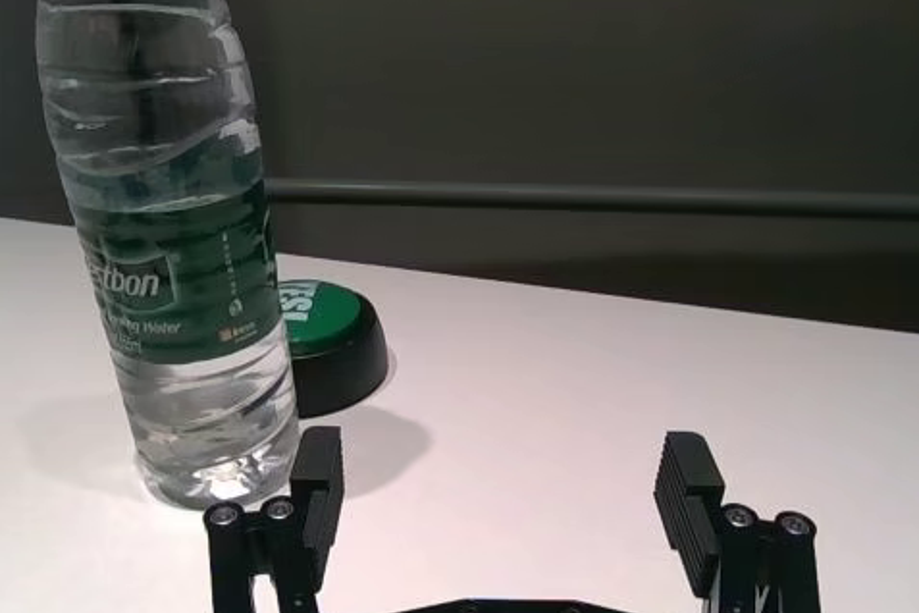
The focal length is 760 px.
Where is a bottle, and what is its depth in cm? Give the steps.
Pixel: (174, 234)
Edge pixels: (70, 208), (264, 177)
Size in the image = √((264 − 70)² + (208 − 177)²) = 196 px
Physical size ≈ 5.8 cm
Depth = focal length × physical size ÷ size in the image = 760 × 5.8 ÷ 196 = 22.5 cm
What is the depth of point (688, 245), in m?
0.888
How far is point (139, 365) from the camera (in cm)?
24.9
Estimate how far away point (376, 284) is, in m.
0.454
